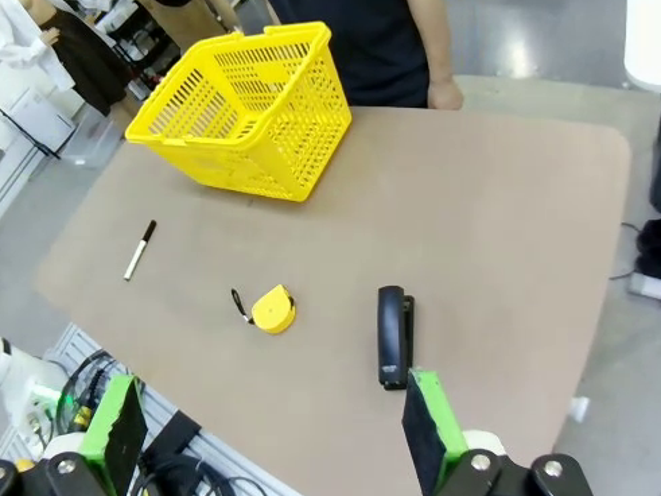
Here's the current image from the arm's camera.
Suppose the black stapler and the yellow tape measure swapped positions. From the camera's view, which side of the yellow tape measure would the black stapler sit on, left or right?
left
Which appears later when sweeping across the photo from left to right, the yellow tape measure or the black stapler?
the black stapler
Standing equally far from each, which of the yellow basket located at (261, 84) or the black stapler would call for the shorter focal length to fill the shot?
the yellow basket
